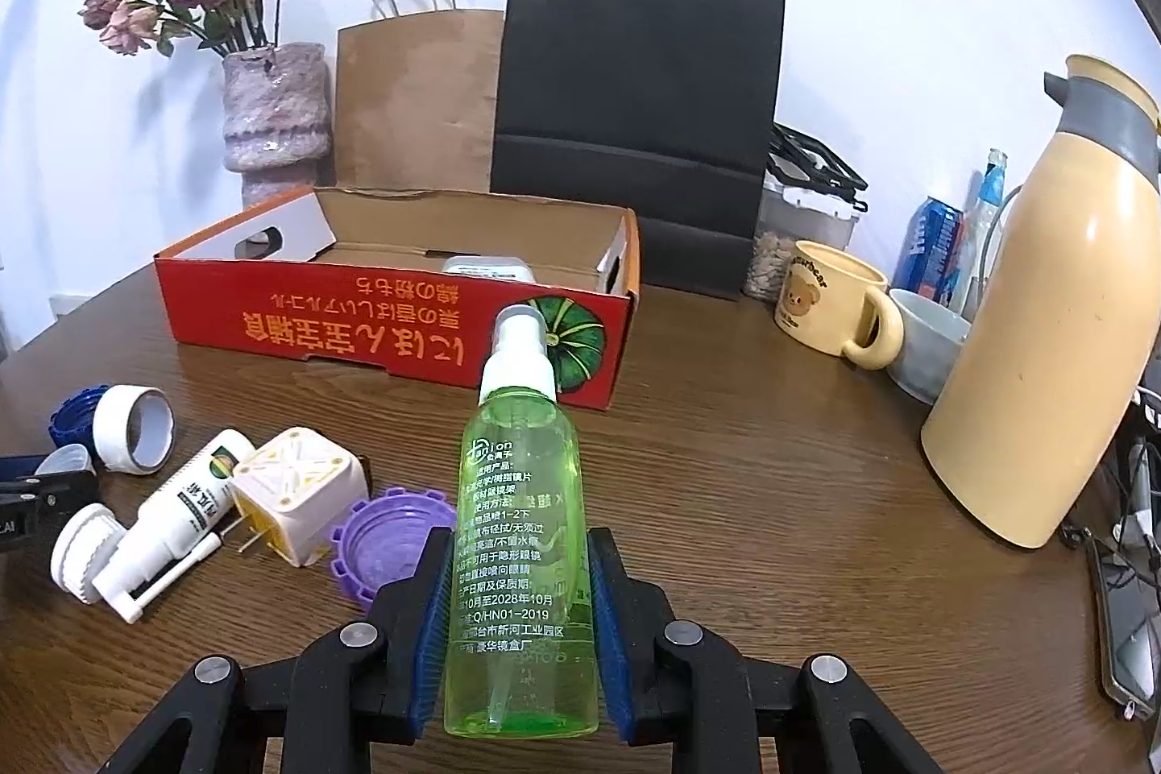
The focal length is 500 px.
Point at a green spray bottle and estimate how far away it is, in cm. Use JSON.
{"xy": [520, 647], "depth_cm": 8.5}
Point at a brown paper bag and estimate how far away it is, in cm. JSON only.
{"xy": [417, 76], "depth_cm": 42.0}
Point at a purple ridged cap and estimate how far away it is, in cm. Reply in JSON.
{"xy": [382, 538], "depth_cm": 16.8}
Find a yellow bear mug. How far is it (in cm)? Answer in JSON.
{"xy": [834, 301], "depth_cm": 34.1}
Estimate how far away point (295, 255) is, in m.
0.418
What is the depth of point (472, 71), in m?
0.410
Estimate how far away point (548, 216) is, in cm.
42.3
